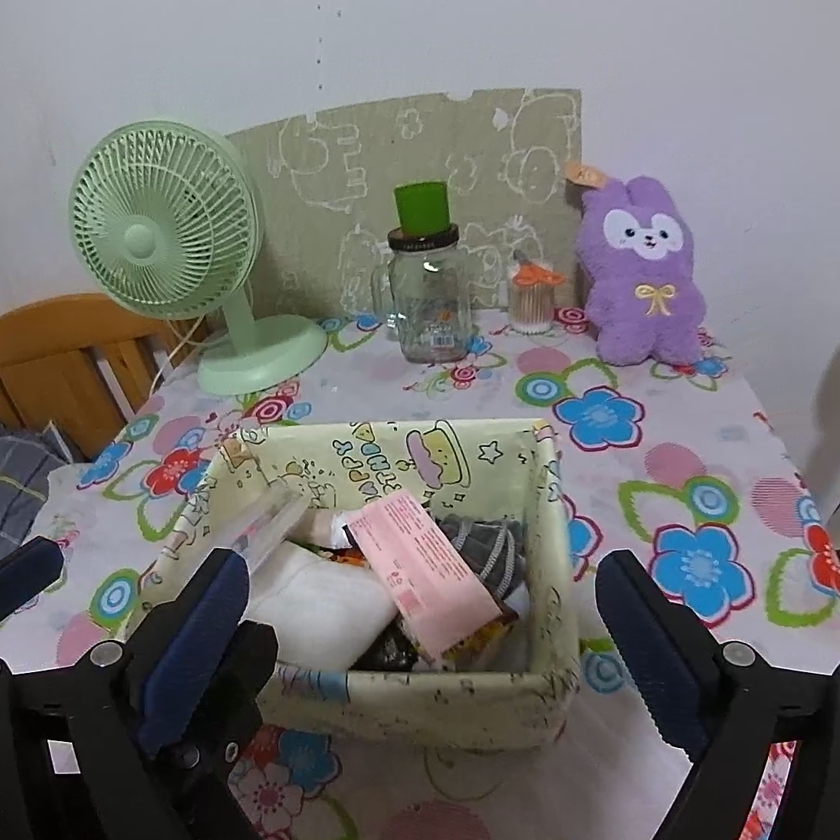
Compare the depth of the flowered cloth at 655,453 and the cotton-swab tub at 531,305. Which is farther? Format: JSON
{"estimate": "cotton-swab tub"}

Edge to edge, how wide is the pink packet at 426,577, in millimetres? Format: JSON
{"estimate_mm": 38}

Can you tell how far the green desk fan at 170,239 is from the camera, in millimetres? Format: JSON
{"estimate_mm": 358}

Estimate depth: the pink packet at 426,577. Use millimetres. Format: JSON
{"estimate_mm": 215}

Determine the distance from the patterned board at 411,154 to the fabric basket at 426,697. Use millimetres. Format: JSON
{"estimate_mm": 544}

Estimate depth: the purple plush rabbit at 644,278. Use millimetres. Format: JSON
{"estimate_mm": 422}

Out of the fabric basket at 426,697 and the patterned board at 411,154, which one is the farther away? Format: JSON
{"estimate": "patterned board"}

